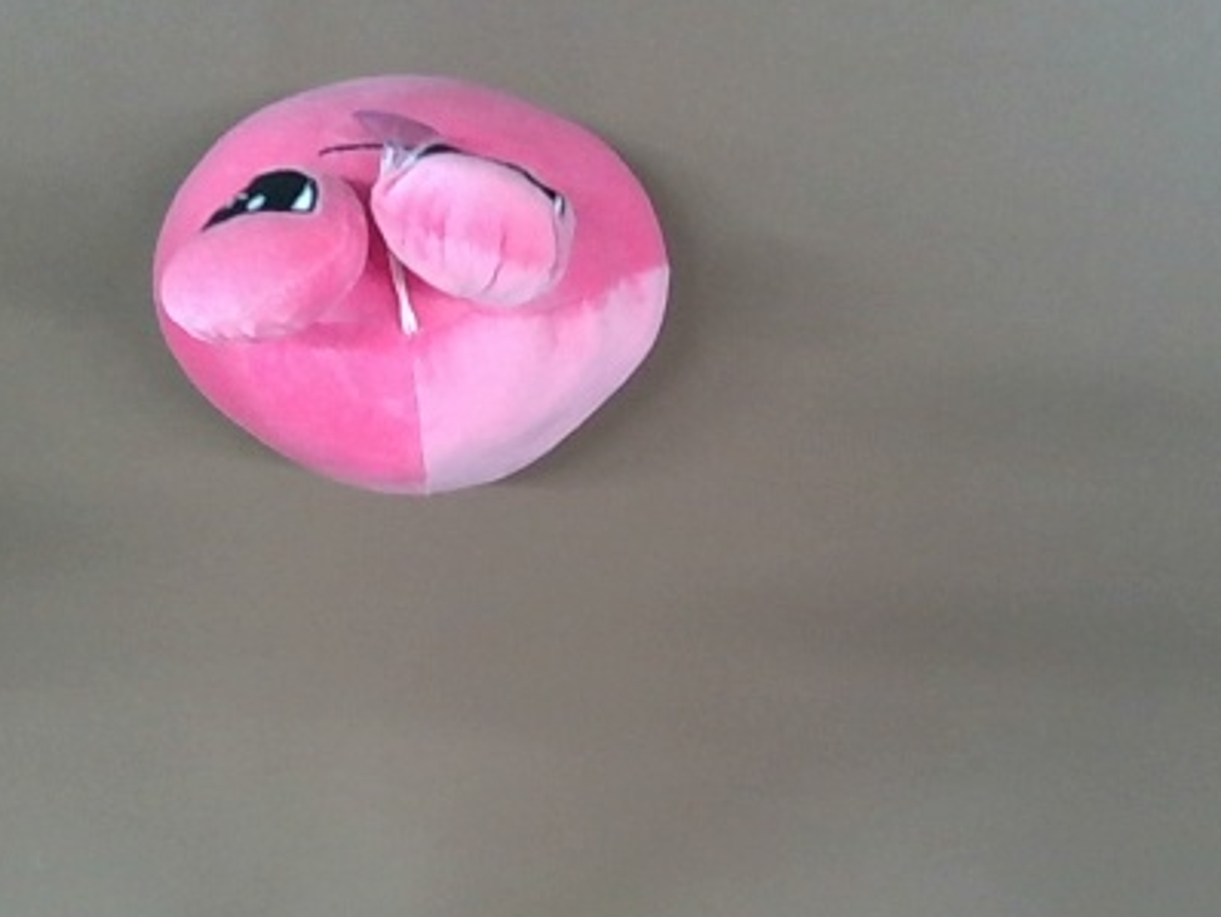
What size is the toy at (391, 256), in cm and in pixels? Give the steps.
Actual size ≈ 15.2 cm
Edges: (252, 117), (569, 434)
Apparent size = √((569 - 252)² + (434 - 117)²) = 448 px
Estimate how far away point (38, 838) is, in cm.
63.6
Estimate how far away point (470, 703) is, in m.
0.601
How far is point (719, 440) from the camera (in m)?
0.540
